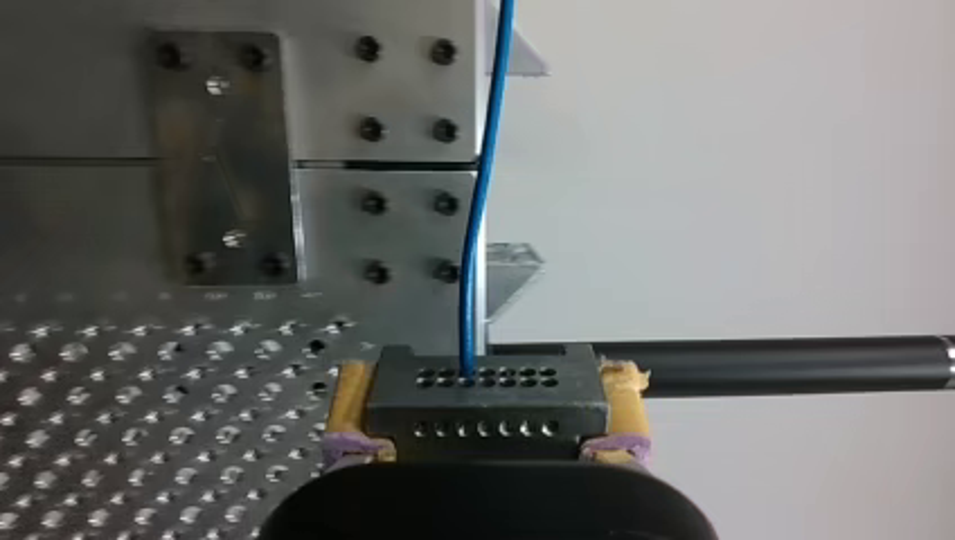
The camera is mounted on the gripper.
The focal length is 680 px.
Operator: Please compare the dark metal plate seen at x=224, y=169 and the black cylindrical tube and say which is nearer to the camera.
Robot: The dark metal plate.
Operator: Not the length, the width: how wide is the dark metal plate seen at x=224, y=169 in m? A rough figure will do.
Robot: 0.05 m.
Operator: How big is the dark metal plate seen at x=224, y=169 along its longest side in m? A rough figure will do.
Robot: 0.10 m.
